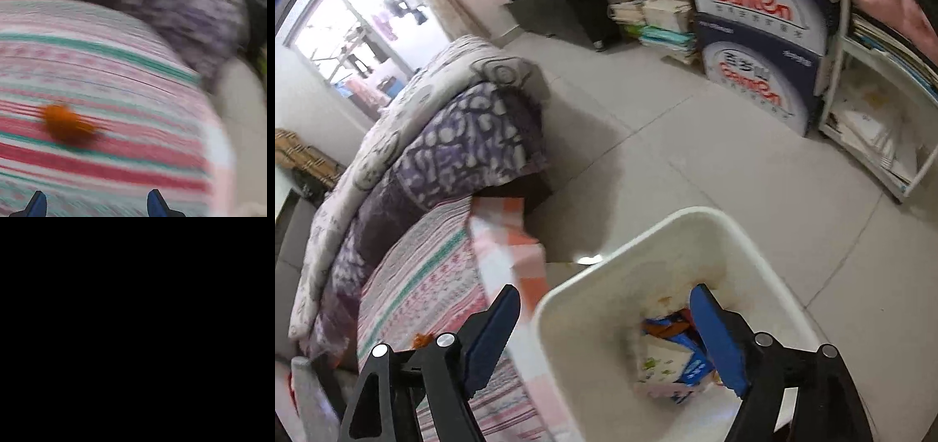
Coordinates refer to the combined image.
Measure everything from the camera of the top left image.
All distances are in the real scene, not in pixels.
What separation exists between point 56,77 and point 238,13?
48.9cm

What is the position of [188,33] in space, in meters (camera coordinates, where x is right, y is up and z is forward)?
(0.119, 0.159, 0.377)

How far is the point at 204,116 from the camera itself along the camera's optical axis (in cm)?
24.5

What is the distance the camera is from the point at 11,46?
20.6 cm

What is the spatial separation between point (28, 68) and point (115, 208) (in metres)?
0.177

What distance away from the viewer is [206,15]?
1.173ft

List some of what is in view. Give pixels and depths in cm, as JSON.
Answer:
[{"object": "orange scrap", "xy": [66, 125], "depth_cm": 15.6}, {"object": "striped bedspread", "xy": [7, 177], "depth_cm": 13.2}]

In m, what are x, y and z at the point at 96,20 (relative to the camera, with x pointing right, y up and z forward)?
(-0.053, 0.146, 0.292)

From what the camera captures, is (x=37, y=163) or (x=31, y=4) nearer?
(x=37, y=163)

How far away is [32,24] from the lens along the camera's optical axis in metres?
0.241

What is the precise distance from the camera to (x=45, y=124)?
0.532 ft

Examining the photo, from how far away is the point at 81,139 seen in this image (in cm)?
16.6

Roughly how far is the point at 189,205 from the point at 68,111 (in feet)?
0.474

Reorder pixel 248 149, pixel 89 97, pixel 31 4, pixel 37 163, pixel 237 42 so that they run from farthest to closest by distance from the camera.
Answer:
pixel 248 149, pixel 237 42, pixel 31 4, pixel 89 97, pixel 37 163

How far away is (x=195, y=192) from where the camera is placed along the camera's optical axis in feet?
0.577

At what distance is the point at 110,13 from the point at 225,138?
10.87 inches

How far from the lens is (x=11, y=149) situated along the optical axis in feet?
0.480

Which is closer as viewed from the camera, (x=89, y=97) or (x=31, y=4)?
(x=89, y=97)
